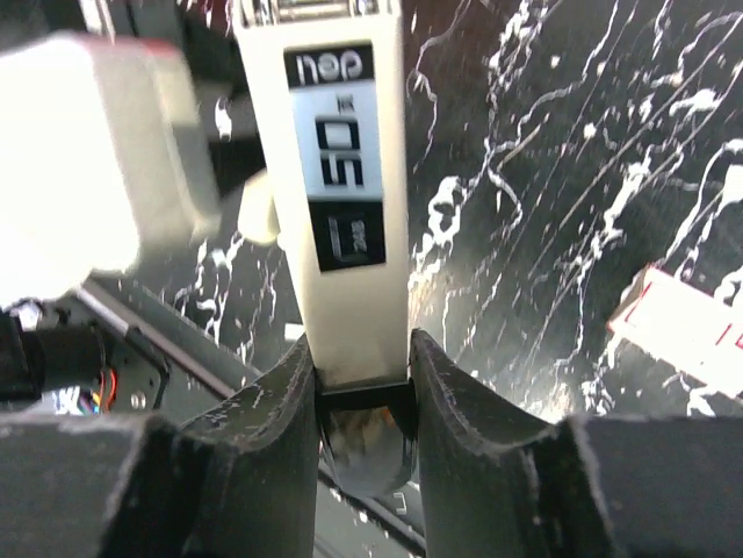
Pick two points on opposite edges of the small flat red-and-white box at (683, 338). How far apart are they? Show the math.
Physical size ≈ 4.1 cm
Edge pixels: (670, 364), (707, 294)
Size in the image = √((707 − 670)² + (364 − 294)²) = 79 px
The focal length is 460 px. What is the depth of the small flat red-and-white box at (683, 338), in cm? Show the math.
Distance = focal length × physical size ÷ size in the image = 460 × 4.1 ÷ 79 = 23.9 cm
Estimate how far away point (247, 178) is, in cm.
16.8
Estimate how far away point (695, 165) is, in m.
0.243
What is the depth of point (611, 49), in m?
0.261
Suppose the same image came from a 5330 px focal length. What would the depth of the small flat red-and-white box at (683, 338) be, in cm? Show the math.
Distance = focal length × physical size ÷ size in the image = 5330 × 4.1 ÷ 79 = 276.6 cm
